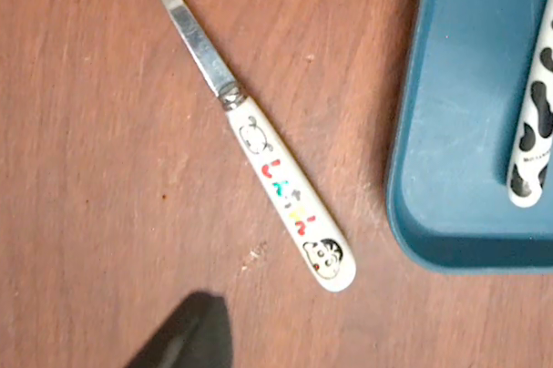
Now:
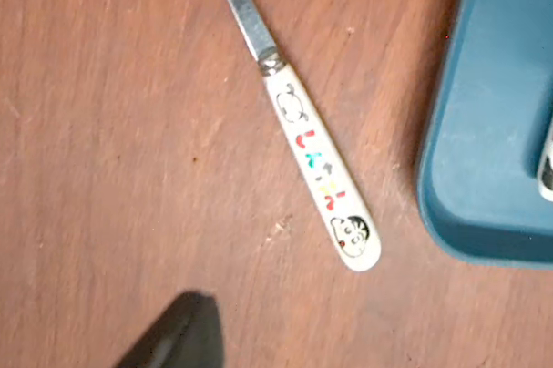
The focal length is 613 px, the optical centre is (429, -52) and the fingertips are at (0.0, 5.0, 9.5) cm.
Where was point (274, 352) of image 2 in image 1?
out of view
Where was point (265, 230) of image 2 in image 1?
[240, 259]
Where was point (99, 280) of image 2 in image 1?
[77, 322]
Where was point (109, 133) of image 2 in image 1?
[76, 178]
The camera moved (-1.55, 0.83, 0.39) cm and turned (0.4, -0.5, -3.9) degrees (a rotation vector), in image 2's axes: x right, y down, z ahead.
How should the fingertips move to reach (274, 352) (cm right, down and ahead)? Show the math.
Same point in image 1: out of view, so can't triangulate
Estimated depth ≈ 23.0 cm
Right of the camera ≈ -5.8 cm
Down from the camera ≈ 14.2 cm
From the fingertips = (right, down, depth) - fingertips = (-5.8, 14.2, 23.0) - (0.0, 5.0, 9.5) = (-5.8, 9.2, 13.5) cm
Is that point where the fingertips would close? no
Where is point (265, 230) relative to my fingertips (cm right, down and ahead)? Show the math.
Same point in image 1: (240, 259)
Lens distortion: small
Without the rotation = (240, 259) rotated by (-0.4, 0.5, 3.9) degrees = (224, 250)
Disparity in x = 224 - 265 = -41 px
Pixels from centre = 224 - 429 = -205 px
Depth = (focal length * move right - pixels from centre * move ahead) / disparity = (613 * (-1.55) - (-205) * 0.39) / (-41) = (-950.15 - (-79.95)) / (-41) = -870.2 / (-41) = 21.2 cm
Right of the camera ≈ -5.7 cm
Down from the camera ≈ 9.1 cm
From the fingertips = (right, down, depth) - fingertips = (-5.7, 9.1, 21.2) - (0.0, 5.0, 9.5) = (-5.7, 4.1, 11.7) cm
Is that point where the fingertips would close? no
